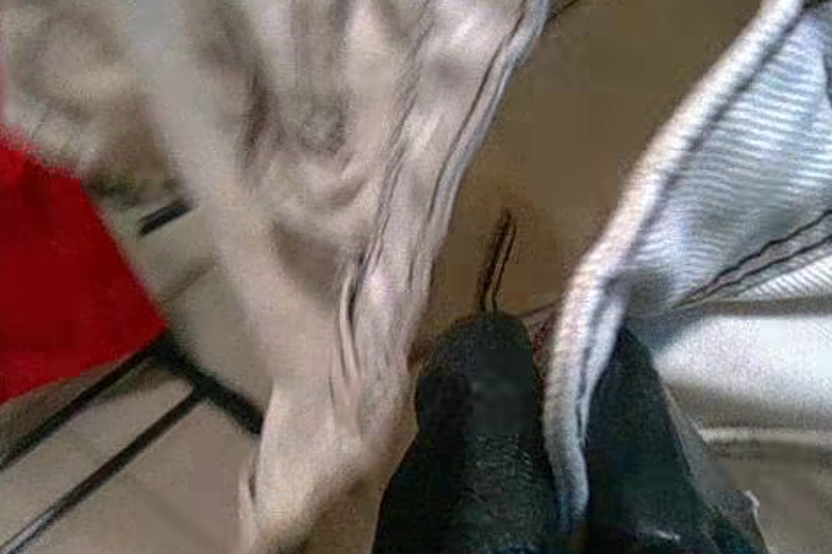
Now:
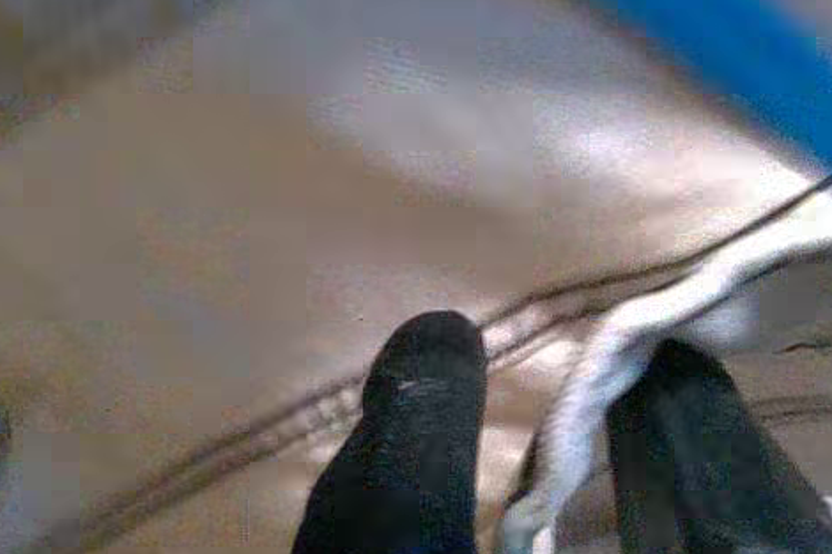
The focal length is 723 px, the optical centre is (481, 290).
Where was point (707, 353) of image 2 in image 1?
on the gripper
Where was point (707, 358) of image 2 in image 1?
on the gripper
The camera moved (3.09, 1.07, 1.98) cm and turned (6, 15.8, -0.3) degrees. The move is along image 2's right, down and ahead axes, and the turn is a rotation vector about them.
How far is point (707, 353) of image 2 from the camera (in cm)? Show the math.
Same point in image 1: it moves with the camera, so can't triangulate
Depth by eye ≈ 7.8 cm
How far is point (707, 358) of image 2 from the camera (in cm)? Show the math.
Same point in image 1: it moves with the camera, so can't triangulate
Depth by eye ≈ 7.7 cm
